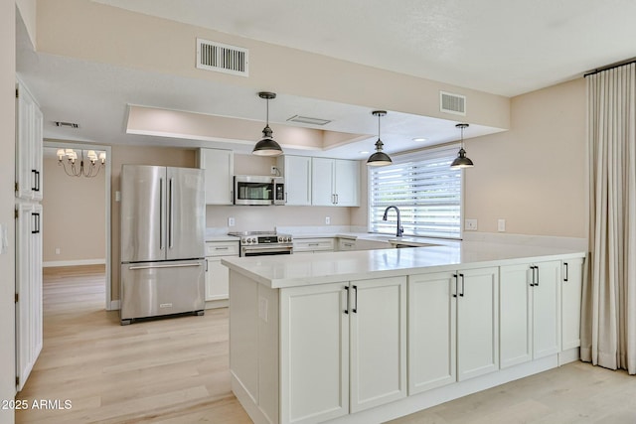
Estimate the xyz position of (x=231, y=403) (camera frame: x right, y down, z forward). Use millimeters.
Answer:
(-582, 1283, 2520)

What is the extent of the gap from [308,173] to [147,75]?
351 cm

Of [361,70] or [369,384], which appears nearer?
[369,384]

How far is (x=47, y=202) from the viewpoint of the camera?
833 centimetres

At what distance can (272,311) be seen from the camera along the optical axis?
6.58 feet

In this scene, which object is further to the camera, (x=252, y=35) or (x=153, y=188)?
(x=153, y=188)

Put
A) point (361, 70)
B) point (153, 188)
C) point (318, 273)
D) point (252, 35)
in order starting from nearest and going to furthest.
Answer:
1. point (318, 273)
2. point (252, 35)
3. point (361, 70)
4. point (153, 188)

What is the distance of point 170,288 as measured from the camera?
4.53 meters

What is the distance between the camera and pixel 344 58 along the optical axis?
300 centimetres

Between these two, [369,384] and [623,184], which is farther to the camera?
[623,184]

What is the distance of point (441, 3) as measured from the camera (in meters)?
2.21

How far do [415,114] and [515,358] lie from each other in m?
2.16

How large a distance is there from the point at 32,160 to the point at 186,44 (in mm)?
1558

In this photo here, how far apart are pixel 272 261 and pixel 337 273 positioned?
0.60m

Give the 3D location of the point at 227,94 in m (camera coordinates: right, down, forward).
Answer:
(-0.69, -0.89, 2.87)

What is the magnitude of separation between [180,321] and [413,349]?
10.2 feet

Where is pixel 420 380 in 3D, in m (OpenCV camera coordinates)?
(0.66, 1.08, 2.40)

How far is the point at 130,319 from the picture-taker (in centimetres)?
434

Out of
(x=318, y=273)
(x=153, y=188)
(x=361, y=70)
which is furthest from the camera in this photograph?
(x=153, y=188)

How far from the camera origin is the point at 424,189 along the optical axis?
5148 mm

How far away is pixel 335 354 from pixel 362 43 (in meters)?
2.13

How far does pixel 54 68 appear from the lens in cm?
236

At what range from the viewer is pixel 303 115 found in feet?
11.4
